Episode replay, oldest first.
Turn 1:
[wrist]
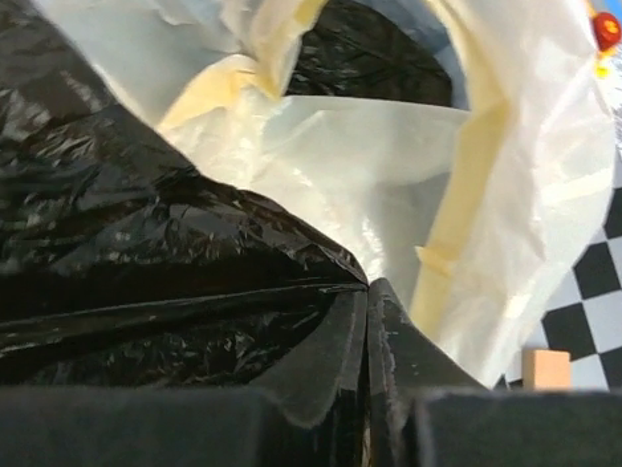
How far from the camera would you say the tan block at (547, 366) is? 340 millimeters
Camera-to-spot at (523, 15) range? 192 millimeters
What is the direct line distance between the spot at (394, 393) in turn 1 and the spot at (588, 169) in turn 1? 211 millimeters
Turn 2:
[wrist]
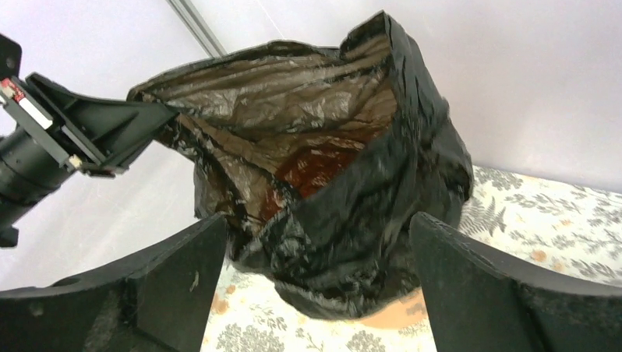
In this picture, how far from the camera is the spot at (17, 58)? 323 millimeters
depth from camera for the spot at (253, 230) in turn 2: 331 millimeters
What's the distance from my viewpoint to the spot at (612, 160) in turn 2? 466 millimeters
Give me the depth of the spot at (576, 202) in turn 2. 515 millimeters
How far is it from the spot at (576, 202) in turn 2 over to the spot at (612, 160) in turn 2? 83 millimeters
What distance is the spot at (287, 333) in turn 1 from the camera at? 156 millimeters
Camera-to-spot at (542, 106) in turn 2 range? 460 millimeters
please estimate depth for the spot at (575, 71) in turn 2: 395 millimeters
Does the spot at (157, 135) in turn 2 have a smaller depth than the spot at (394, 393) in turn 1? No
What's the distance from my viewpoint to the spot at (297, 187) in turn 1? 377 millimeters
